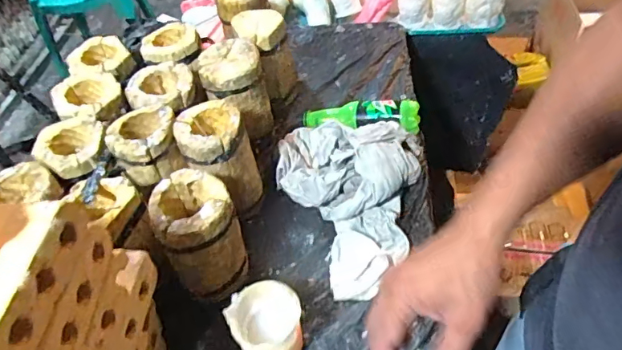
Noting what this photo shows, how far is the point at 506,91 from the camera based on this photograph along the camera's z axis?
103.2 centimetres

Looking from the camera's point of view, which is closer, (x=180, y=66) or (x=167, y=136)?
(x=167, y=136)

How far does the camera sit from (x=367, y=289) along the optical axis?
611 millimetres

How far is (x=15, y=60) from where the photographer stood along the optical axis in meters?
2.074

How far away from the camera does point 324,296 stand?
616mm

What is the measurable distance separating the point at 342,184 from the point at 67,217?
370 millimetres

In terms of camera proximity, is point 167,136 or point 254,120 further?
point 254,120

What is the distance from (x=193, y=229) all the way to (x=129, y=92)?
26.7cm

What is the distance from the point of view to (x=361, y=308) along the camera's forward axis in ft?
1.978

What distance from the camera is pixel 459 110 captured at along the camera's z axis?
3.456ft

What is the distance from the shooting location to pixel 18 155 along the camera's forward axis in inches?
69.92

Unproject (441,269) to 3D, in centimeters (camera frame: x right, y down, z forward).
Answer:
(10.7, 7.7, 39.6)

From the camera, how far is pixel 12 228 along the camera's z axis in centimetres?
34.2

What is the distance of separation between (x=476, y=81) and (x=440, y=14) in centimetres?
16.2

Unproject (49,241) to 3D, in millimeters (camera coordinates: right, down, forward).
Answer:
(-183, 46, 343)

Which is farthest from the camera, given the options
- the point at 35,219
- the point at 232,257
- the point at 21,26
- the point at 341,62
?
the point at 21,26

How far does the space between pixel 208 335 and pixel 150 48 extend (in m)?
0.421

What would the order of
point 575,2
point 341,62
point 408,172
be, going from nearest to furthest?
point 408,172 → point 341,62 → point 575,2

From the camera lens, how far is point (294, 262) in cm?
65.0

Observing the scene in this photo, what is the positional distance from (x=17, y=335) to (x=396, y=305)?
272 mm

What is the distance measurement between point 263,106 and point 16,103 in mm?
1563

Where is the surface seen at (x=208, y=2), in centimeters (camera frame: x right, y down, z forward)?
(-22.1, -37.2, 104.8)

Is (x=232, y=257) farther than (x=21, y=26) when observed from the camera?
No
